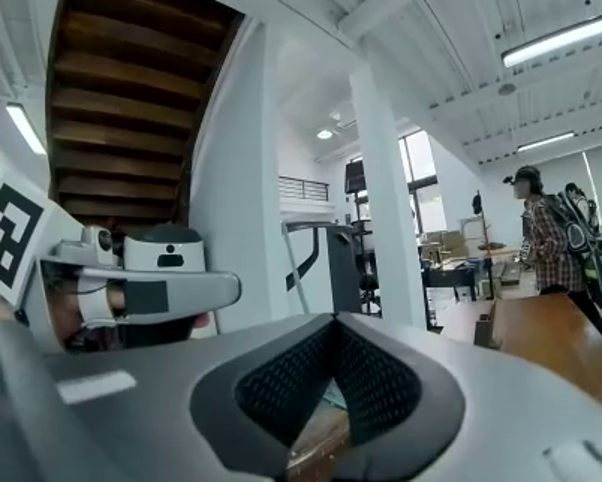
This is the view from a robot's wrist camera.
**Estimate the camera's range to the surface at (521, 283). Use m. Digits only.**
2.81

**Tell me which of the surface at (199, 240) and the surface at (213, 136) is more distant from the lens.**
surface at (213, 136)

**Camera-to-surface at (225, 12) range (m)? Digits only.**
1.15

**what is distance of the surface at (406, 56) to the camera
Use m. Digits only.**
1.58

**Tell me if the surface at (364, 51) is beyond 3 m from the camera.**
No.

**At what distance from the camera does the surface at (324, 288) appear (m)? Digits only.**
1.51

